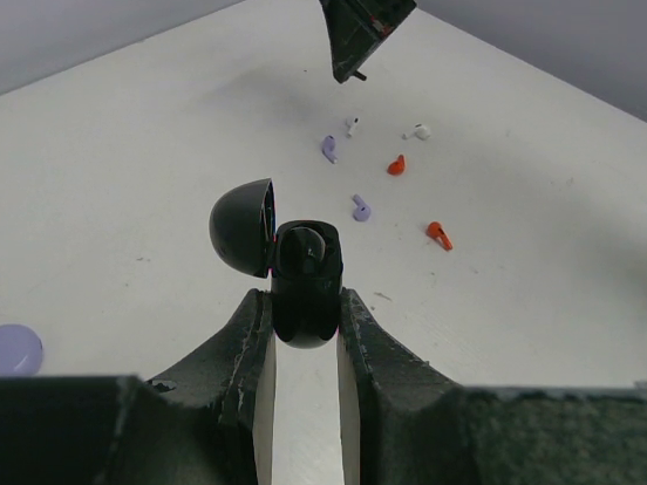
### Depth-wise, which is further back, point [233, 204] or point [87, 265]?
Point [87, 265]

### Depth-wise, which is further back, point [502, 380] or point [0, 369]?
Point [502, 380]

### Depth-wise, which is further back, point [471, 55] or point [522, 243]?
Point [471, 55]

### what is distance of point [283, 22] to the camera
Measure in cm.
About 67.4 centimeters

